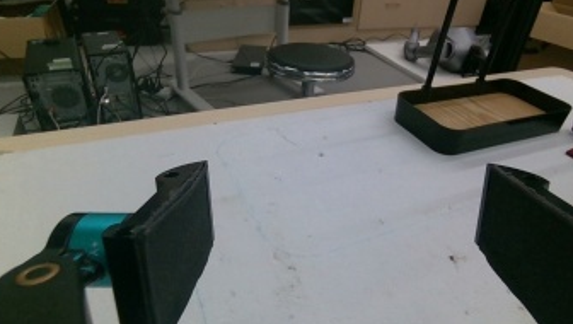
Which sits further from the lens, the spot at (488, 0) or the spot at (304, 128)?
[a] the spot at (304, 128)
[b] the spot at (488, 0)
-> [b]
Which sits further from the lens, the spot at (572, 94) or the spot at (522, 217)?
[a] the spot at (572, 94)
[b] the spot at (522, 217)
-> [a]
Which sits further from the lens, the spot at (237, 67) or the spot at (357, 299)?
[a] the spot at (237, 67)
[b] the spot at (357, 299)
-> [a]
